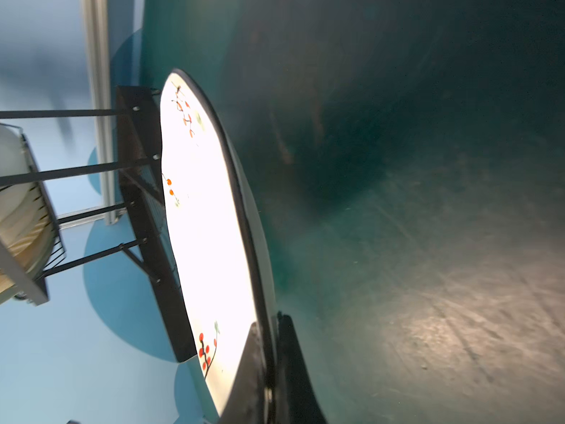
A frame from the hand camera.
Given the surface at (59, 314) and the surface at (299, 247), return the one farther from the camera. Return JSON.

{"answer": "surface at (59, 314)"}

How much extra distance from the camera does the surface at (170, 382) have compared with the surface at (519, 295)? (Unit: inches) Return JSON.

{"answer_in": 25.2}

How far off is the surface at (295, 374) from whoever took this picture? (Unit: inches) Return JSON.

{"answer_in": 2.7}

